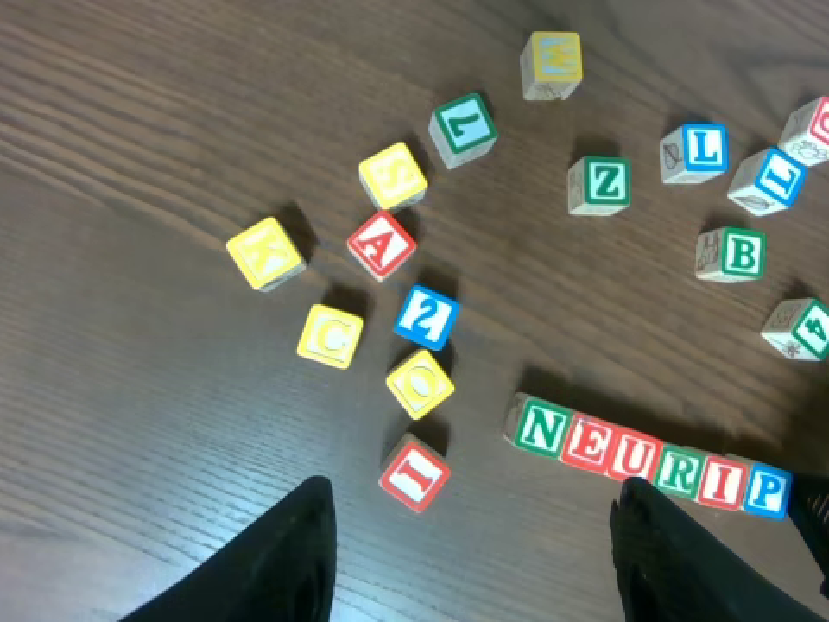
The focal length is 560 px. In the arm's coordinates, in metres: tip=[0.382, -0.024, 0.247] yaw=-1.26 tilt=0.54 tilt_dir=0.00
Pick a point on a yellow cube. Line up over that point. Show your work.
Yellow cube: pixel (418, 382)
Spot straight below the gripper: (394, 394)
Error right in the picture ≈ 0.014 m
Error up in the picture ≈ 0.006 m
Picture right, in the arm's axes = (cos(yaw), sin(yaw)) = (cos(-1.26), sin(-1.26)) = (0.306, -0.952)
Picture up, in the arm's axes = (-sin(yaw), cos(yaw)) = (0.952, 0.306)
Move = error right × picture right + error up × picture up = 0.014 × (0.306, -0.952) + 0.006 × (0.952, 0.306) = (0.010, -0.011) m
Target = tip + move = (0.382, -0.024) + (0.010, -0.011) = (0.392, -0.035) m
Distance to move = √(0.010² + (-0.011)²) = 0.015 m
Lined up already (within 0.02 m)? 0.015 < 0.02, so yes
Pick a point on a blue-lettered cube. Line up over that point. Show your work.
Blue-lettered cube: pixel (695, 154)
Spot straight below the gripper: (394, 394)
Error right in the picture ≈ 0.183 m
Error up in the picture ≈ 0.149 m
Picture right, in the arm's axes = (cos(yaw), sin(yaw)) = (cos(-1.26), sin(-1.26)) = (0.306, -0.952)
Picture up, in the arm's axes = (-sin(yaw), cos(yaw)) = (0.952, 0.306)
Move = error right × picture right + error up × picture up = 0.183 × (0.306, -0.952) + 0.149 × (0.952, 0.306) = (0.198, -0.129) m
Target = tip + move = (0.382, -0.024) + (0.198, -0.129) = (0.580, -0.153) m
Distance to move = √(0.198² + (-0.129)²) = 0.236 m
Lined up already (within 0.02 m)? 0.236 ≥ 0.02, so no
